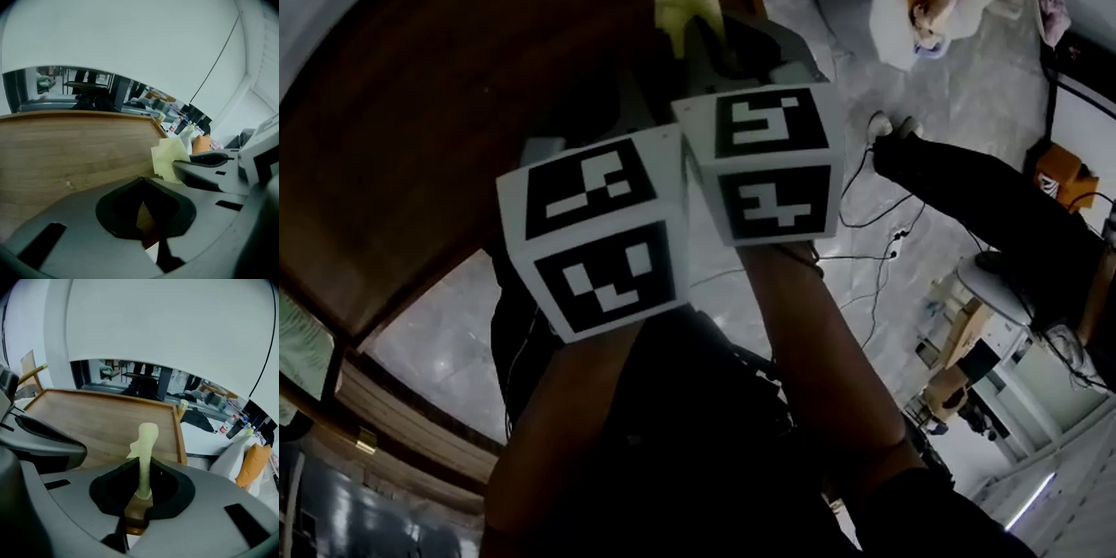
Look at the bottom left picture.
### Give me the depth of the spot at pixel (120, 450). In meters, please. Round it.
0.15 m

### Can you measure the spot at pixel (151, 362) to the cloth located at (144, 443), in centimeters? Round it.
53 cm

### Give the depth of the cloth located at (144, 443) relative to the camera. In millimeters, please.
105 mm

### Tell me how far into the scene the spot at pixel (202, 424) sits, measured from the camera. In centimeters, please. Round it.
57 cm

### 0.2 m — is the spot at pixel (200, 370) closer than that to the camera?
No

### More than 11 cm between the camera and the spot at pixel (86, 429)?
Yes

